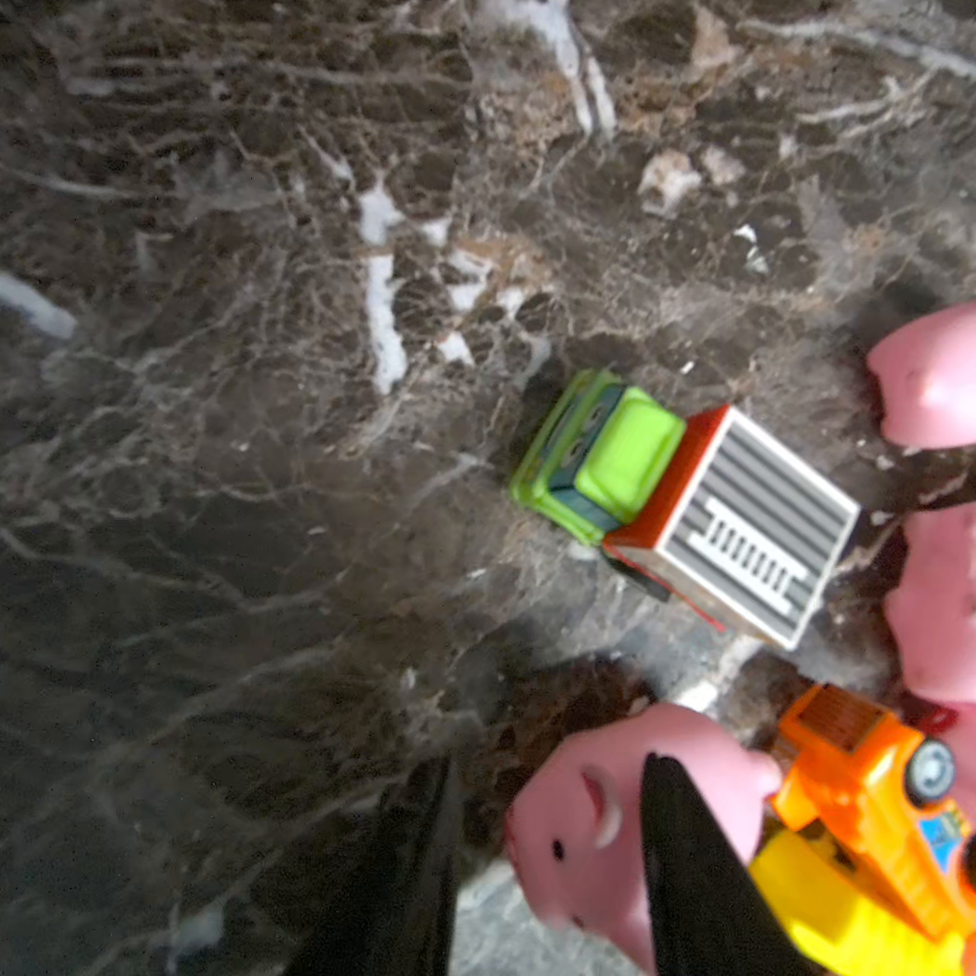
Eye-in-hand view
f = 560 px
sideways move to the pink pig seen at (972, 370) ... Right 0.09 m
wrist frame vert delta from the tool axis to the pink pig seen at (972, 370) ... Up 0.05 m
